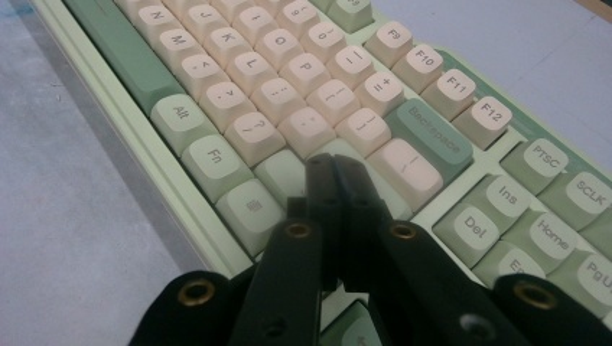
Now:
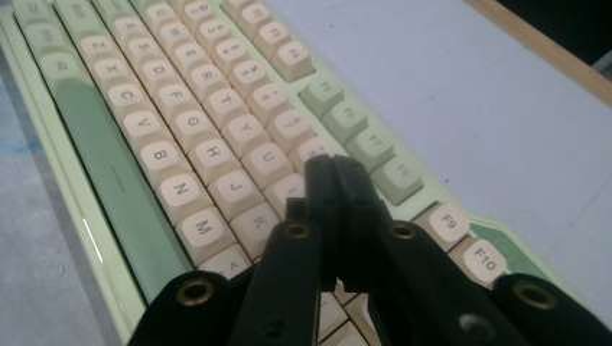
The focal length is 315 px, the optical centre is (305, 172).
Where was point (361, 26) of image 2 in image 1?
out of view
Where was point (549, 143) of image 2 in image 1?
[505, 21]
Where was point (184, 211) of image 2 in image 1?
[160, 29]
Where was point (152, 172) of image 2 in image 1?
[130, 4]
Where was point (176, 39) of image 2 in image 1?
out of view
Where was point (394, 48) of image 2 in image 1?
out of view
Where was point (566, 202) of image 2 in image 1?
[519, 63]
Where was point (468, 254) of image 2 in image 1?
[412, 54]
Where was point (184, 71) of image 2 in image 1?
out of view
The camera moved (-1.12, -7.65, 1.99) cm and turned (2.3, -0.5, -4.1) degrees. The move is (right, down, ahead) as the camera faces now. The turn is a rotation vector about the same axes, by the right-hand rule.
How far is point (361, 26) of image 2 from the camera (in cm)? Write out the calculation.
Same point in image 1: out of view, so can't triangulate
Depth by eye ≈ 26.4 cm
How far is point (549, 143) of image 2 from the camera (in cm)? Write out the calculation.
Same point in image 1: (505, 21)
Lens distortion: small
Corrected for the turn = (505, 21) rotated by (-2.3, 0.5, 4.1) degrees = (515, 50)
Disparity in y = 50 - 143 = -93 px
Pixels from centre = 50 - 172 = -122 px
Depth = (focal length * move down - pixels from centre * move ahead) / disparity = (315 * (-7.65) - (-122) * 1.99) / (-93) = (-2409.75 - (-242.78)) / (-93) = -2166.97 / (-93) = 23.3 cm
